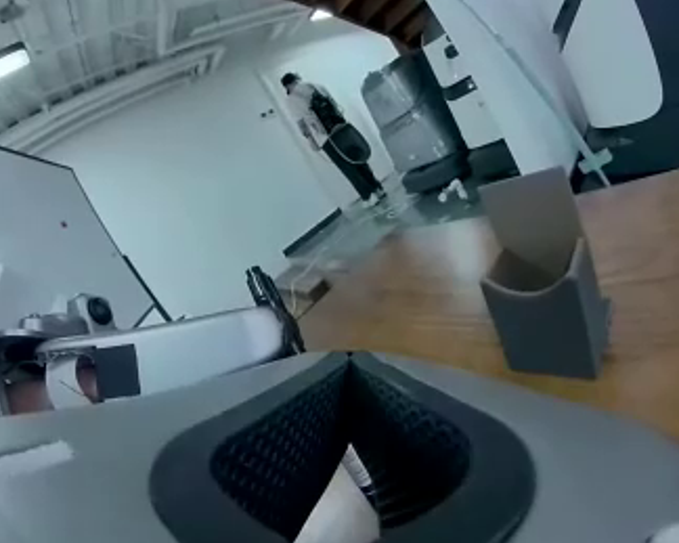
Which is at a greater distance from the camera, the spot at pixel (535, 45) or the point at (545, 275)?
The spot at pixel (535, 45).

Say the depth of the spot at pixel (107, 118). Use metres. Roughly is fine.
2.6 meters.

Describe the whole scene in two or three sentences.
A tilted wide-angle view shows a gripper with dark textured fingers next to a wooden tabletop, where an open-topped grey container stands. Another pale device is at the left, near a large white board. In the background, a person in dark trousers stands by a pale wall, near a stack of grey bins or cases.

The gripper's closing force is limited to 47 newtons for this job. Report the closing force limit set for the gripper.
47 newtons

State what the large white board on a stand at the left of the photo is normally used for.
Writing and drawing with markers

At what distance from the camera does the spot at pixel (227, 13) appear in metres? Roughly is fine.
2.3 meters.

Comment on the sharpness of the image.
Rather soft and slightly blurry

